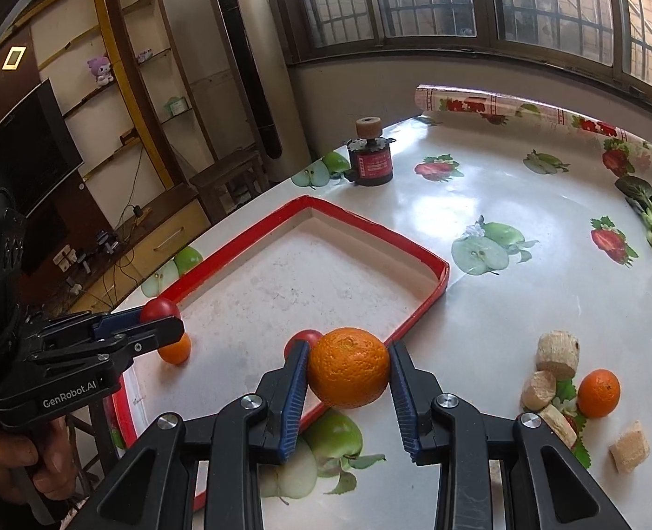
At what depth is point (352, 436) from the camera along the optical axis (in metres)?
0.168

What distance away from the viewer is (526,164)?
35.1 centimetres

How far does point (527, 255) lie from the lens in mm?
234

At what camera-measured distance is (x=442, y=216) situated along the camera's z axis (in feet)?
0.997

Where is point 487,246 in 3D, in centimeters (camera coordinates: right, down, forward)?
(16.2, -2.0, 25.6)

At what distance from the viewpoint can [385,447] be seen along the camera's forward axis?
0.157 m

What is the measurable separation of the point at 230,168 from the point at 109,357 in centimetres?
152.9

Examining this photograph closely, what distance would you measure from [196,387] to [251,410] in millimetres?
187

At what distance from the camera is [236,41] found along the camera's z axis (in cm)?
132.2

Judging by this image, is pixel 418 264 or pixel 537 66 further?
pixel 537 66

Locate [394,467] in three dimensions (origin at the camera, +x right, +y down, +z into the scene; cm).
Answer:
(4.2, 12.9, 14.5)

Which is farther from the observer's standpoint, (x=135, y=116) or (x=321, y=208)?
(x=135, y=116)

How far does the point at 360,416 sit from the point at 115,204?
214.7cm

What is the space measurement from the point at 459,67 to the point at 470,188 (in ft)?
3.698

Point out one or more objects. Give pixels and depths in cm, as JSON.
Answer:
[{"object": "orange", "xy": [348, 367], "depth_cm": 9.8}]

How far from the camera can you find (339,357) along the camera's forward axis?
0.333 feet

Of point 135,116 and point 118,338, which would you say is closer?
point 118,338

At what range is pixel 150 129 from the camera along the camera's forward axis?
1483 millimetres
